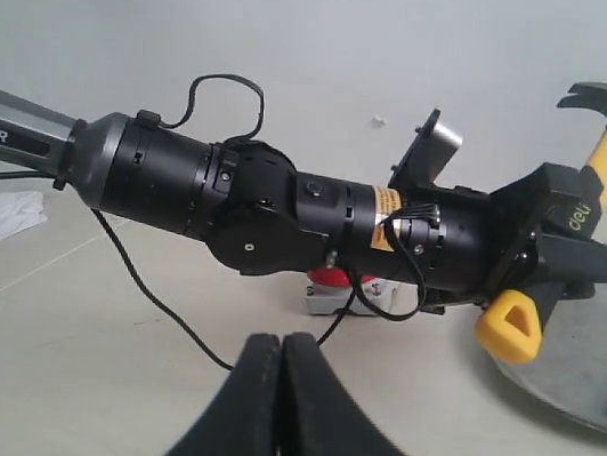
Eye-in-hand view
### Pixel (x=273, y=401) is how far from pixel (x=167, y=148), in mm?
249 mm.

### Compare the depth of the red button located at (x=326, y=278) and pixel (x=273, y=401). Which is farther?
The red button located at (x=326, y=278).

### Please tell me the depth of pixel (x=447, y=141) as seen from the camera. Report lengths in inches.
14.0 in.

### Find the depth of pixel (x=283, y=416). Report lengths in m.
0.102 m.

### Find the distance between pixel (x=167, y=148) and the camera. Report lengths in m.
0.317 m.

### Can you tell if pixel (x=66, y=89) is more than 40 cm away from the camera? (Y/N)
Y.

